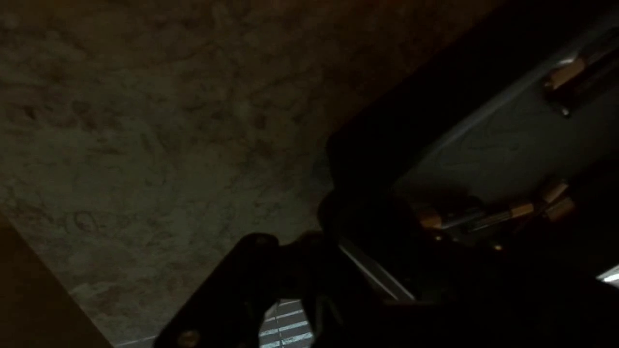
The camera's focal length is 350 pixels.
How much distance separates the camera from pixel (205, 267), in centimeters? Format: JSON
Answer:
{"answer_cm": 17.8}
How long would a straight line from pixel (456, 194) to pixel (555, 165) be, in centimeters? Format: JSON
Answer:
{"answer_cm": 6.2}
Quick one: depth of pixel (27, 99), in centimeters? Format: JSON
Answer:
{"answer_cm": 10.8}
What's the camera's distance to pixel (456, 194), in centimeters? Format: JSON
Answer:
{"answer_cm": 19.8}
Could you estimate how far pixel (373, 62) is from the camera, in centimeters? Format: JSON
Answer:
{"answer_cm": 13.3}
